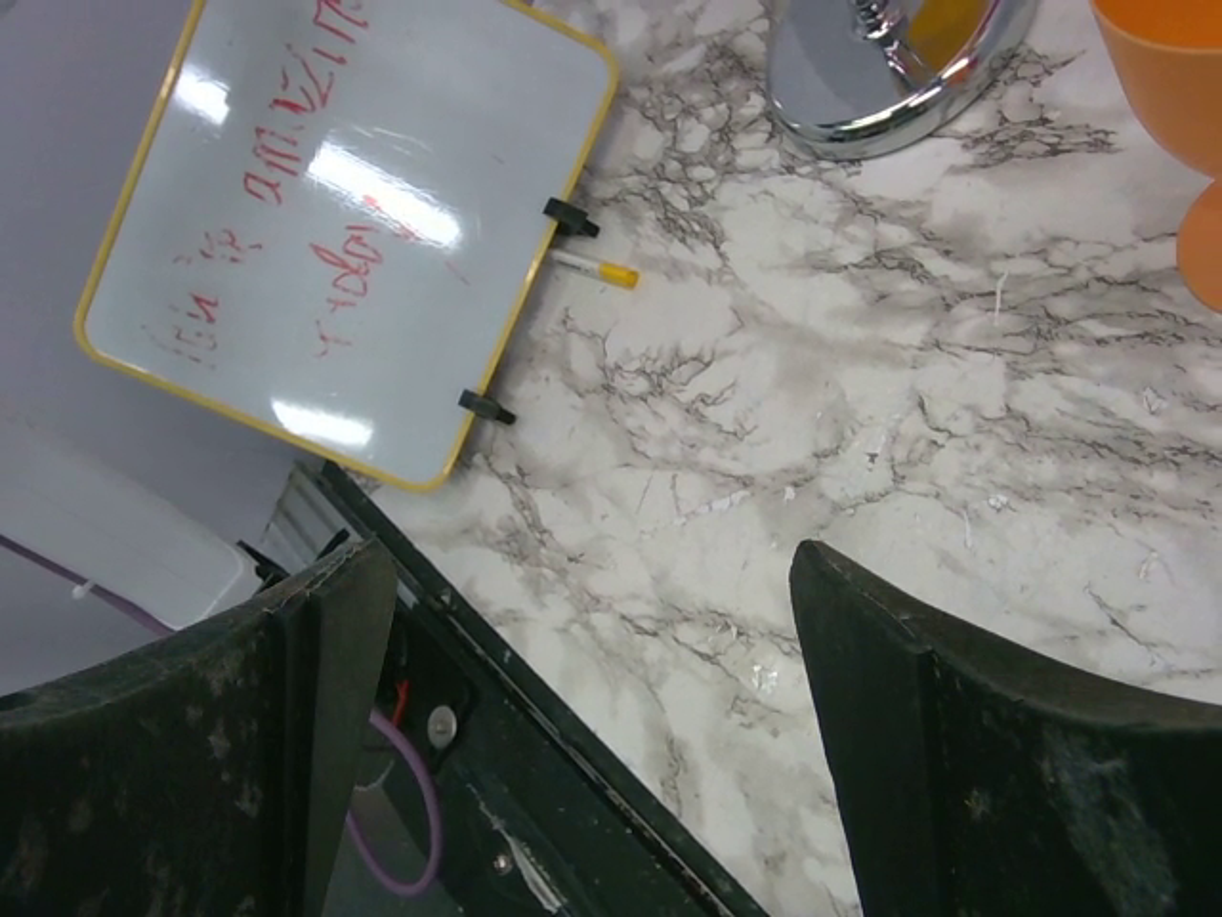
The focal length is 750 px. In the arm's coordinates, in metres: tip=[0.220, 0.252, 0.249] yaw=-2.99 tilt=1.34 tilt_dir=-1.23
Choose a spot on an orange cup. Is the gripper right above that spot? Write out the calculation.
Orange cup: pixel (1165, 46)
Spot straight below the gripper: (967, 671)
Gap right in the picture ≈ 0.118 m
Gap up in the picture ≈ 0.110 m
Picture right, in the arm's axes = (cos(yaw), sin(yaw)) = (cos(-2.99), sin(-2.99)) = (-0.989, -0.151)
Picture up, in the arm's axes = (-sin(yaw), cos(yaw)) = (0.151, -0.989)
Move = gap right × picture right + gap up × picture up = 0.118 × (-0.989, -0.151) + 0.110 × (0.151, -0.989) = (-0.100, -0.127) m
Target = tip + move = (0.220, 0.252) + (-0.100, -0.127) = (0.120, 0.125) m
Distance to move = √((-0.100)² + (-0.127)²) = 0.162 m
Lined up (within 0.02 m)? 0.162 ≥ 0.02, so no
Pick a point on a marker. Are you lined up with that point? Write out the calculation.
Marker: pixel (608, 272)
Spot straight below the gripper: (967, 671)
Gap right in the picture ≈ -0.178 m
Gap up in the picture ≈ 0.282 m
Picture right, in the arm's axes = (cos(yaw), sin(yaw)) = (cos(-2.99), sin(-2.99)) = (-0.989, -0.151)
Picture up, in the arm's axes = (-sin(yaw), cos(yaw)) = (0.151, -0.989)
Move = gap right × picture right + gap up × picture up = -0.178 × (-0.989, -0.151) + 0.282 × (0.151, -0.989) = (0.219, -0.252) m
Target = tip + move = (0.220, 0.252) + (0.219, -0.252) = (0.439, 0.000) m
Distance to move = √(0.219² + (-0.252)²) = 0.334 m
Lined up (within 0.02 m)? 0.334 ≥ 0.02, so no
